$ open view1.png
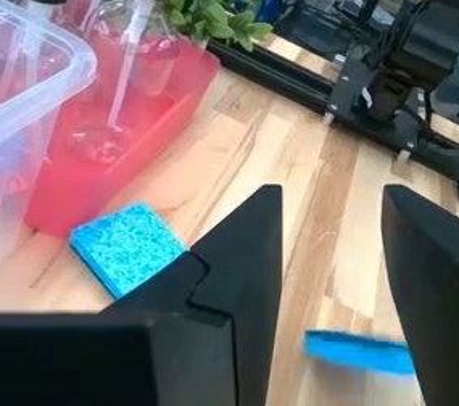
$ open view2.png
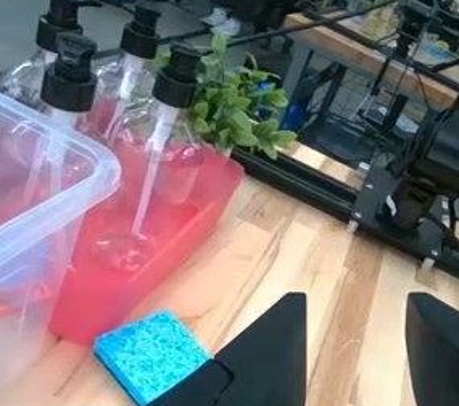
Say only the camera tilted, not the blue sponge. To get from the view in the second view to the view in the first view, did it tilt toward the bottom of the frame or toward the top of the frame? toward the bottom of the frame
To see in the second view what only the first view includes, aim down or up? down
